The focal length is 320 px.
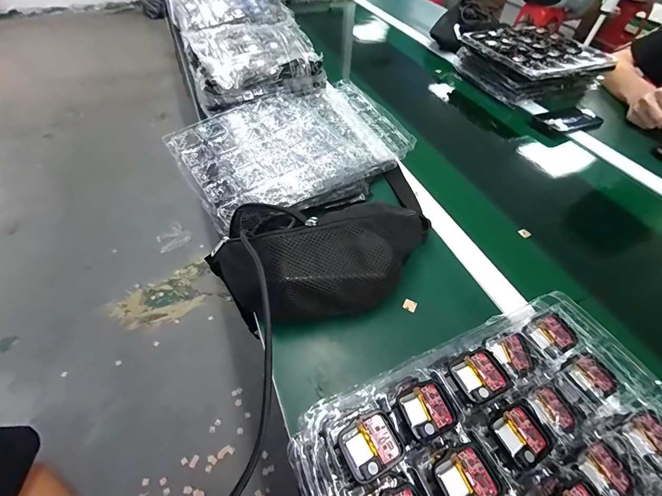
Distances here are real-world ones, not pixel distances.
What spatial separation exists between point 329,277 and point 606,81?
95.0 centimetres

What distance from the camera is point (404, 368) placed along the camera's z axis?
292 millimetres

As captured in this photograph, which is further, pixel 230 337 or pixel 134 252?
pixel 134 252

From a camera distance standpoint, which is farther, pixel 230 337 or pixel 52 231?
pixel 52 231

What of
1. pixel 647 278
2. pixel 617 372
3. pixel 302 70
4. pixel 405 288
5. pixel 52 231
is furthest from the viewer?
pixel 52 231

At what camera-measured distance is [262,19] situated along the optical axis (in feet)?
2.693

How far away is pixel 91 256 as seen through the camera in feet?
4.263

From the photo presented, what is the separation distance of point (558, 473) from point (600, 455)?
4.7cm

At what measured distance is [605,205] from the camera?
38.34 inches

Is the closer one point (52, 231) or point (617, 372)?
point (617, 372)

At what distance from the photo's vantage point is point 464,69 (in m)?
0.911

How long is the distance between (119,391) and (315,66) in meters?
1.101

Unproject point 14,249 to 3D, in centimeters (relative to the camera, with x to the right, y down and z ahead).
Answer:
(-124.0, 0.7, 125.4)

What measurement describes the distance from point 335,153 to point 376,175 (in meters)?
0.083

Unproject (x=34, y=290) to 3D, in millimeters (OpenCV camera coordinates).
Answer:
(-1108, 160, 1196)

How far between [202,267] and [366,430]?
1.202 metres

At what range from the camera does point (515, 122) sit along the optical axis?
78.3 cm

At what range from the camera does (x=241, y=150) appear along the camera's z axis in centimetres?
55.7

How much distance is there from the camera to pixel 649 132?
708mm

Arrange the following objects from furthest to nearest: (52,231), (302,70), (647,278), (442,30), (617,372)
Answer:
(52,231) > (442,30) > (647,278) > (302,70) > (617,372)

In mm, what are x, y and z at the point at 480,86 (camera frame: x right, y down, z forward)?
(407, -438, 868)

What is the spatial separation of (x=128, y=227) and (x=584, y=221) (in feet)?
5.647

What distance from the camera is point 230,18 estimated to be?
30.92 inches
